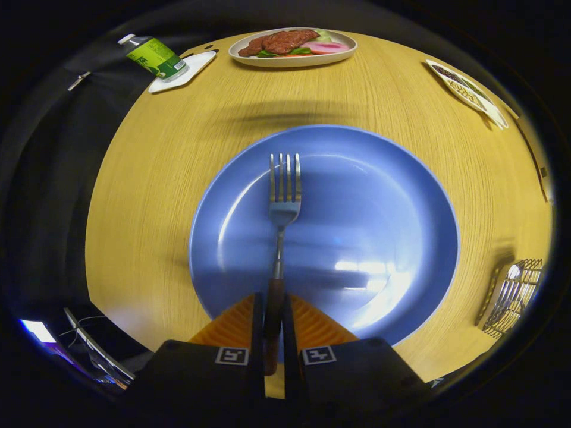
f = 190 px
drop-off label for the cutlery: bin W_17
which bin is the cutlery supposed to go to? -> bin W_17
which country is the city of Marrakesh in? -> Morocco
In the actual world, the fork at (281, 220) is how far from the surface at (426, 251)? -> 0.117 meters
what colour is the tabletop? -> Light wood, yellowish tan
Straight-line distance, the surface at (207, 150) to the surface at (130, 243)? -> 0.160 meters
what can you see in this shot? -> A fork held by a gripper over a plate, a dish of food, a green bottle or can, a metal wire basket and a wooden table.
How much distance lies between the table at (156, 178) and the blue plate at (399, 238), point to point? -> 0.254 meters
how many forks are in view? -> There is one fork.
